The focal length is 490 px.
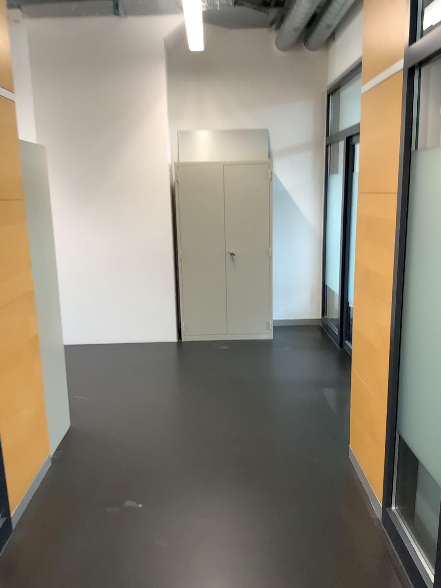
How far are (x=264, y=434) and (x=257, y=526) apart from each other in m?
0.91

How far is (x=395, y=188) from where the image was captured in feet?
6.82

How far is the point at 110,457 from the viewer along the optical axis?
2994 millimetres

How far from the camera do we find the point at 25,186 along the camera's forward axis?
8.82 feet

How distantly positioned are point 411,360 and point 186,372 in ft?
8.54

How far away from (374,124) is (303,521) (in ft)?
6.41

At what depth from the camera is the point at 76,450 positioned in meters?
3.07

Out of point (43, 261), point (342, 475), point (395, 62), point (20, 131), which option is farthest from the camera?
point (43, 261)

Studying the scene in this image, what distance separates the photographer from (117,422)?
11.3 feet

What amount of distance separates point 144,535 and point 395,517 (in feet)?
3.96

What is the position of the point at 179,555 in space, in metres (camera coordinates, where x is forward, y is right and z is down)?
(2.19, -0.18, 1.20)

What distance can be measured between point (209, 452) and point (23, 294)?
146 cm

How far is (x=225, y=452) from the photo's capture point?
303 cm

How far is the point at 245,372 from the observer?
4379mm

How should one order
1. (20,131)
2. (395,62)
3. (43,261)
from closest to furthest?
(395,62)
(20,131)
(43,261)

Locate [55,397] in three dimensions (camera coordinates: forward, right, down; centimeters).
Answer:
(308, -103, 69)

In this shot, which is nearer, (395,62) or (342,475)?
(395,62)

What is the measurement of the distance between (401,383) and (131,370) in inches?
111

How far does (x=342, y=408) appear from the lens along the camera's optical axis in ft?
11.7

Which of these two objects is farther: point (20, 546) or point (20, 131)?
point (20, 131)

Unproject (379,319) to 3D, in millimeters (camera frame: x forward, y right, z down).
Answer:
(2424, 789, 157)

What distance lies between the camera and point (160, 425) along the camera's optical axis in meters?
3.40
